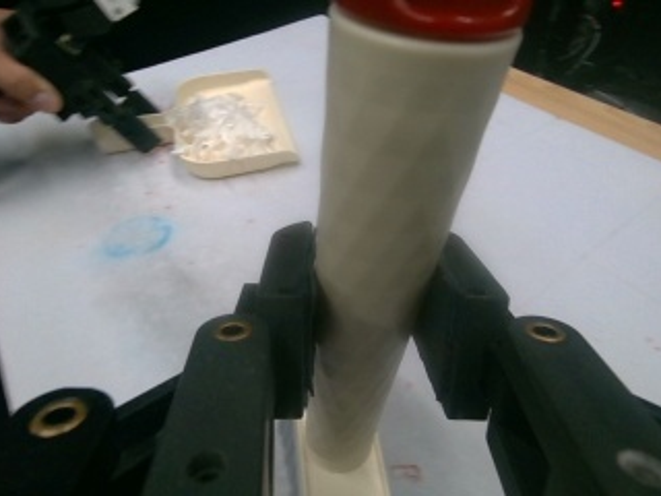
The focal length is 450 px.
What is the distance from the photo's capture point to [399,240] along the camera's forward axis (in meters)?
0.07

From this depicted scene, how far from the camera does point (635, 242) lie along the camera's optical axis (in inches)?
12.54

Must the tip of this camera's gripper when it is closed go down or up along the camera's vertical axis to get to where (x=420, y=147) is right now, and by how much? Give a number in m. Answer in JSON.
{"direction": "up", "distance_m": 0.021}

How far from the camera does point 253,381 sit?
6.0 centimetres

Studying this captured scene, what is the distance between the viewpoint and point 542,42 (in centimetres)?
153.6

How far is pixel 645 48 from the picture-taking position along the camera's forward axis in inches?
64.70

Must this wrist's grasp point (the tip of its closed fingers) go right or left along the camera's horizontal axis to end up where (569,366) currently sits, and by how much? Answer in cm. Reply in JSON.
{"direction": "right", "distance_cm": 2.6}

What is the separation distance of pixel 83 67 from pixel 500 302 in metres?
0.39

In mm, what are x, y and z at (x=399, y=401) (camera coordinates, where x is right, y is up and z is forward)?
(35, -78, 229)

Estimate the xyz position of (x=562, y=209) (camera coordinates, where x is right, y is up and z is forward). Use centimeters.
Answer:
(17.8, 2.9, 34.5)

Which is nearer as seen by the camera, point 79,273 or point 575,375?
point 575,375

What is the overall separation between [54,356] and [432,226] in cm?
27.2

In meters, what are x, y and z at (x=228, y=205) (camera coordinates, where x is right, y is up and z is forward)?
(-0.082, 0.034, 0.359)

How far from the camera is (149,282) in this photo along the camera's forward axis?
0.996 feet

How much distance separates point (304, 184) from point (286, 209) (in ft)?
0.11

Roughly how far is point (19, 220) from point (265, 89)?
0.26 metres

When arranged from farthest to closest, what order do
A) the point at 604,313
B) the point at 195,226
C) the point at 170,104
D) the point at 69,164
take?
the point at 170,104, the point at 69,164, the point at 195,226, the point at 604,313

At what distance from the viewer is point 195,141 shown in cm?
39.3

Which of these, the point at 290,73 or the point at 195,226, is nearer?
the point at 195,226

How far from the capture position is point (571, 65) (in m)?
1.69

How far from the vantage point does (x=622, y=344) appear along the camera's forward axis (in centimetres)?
26.1

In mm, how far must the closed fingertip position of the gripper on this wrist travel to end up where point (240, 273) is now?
207

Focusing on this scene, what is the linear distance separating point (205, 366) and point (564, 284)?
28.7 cm

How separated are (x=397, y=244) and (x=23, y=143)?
1.586 feet

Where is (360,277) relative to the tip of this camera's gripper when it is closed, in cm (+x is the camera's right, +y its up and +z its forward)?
(-0.2, 0.1, -3.1)

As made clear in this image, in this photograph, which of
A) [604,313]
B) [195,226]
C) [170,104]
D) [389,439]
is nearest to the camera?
[389,439]
